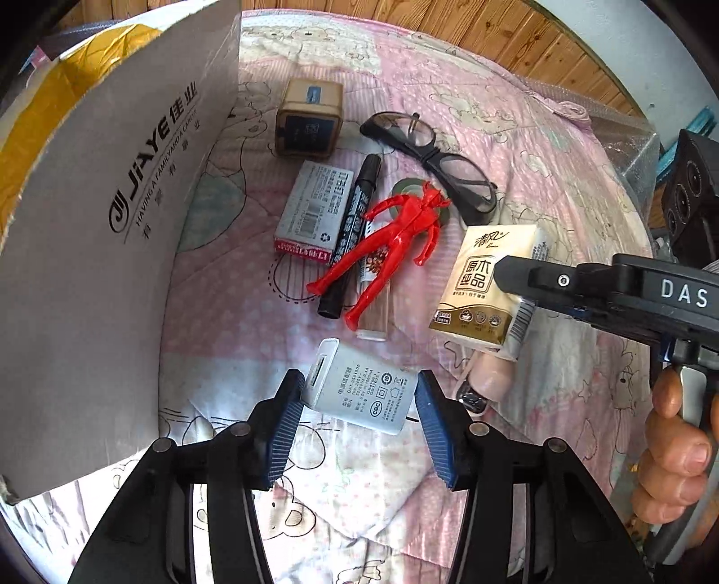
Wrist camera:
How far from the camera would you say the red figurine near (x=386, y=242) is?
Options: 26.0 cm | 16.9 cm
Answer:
16.9 cm
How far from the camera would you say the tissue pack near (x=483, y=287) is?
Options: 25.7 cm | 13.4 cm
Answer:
13.4 cm
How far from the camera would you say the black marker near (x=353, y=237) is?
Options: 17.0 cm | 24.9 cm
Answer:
17.0 cm
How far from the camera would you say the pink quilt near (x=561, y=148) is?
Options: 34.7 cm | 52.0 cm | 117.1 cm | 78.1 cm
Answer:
34.7 cm
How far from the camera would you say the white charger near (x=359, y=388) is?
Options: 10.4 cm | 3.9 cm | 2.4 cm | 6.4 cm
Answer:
10.4 cm
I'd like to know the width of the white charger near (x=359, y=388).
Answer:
2.9 cm
